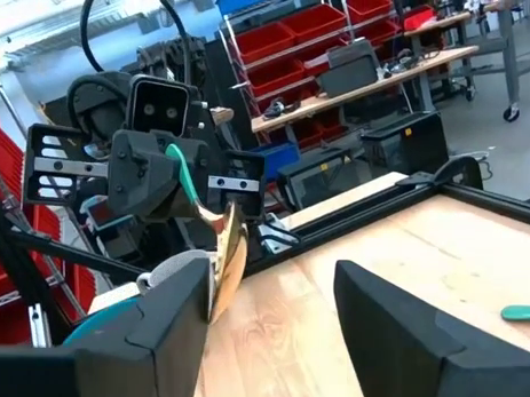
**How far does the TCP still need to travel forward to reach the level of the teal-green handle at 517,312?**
About 22.1 cm.

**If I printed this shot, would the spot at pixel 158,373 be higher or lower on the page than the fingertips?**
In the shot, the spot at pixel 158,373 appears lower than the fingertips.

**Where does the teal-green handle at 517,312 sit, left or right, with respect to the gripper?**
Looks like right.

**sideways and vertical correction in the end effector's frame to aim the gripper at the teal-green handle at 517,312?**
It's 27.9 cm right and 17.9 cm down in the gripper's frame.

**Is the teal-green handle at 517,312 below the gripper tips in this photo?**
Yes.

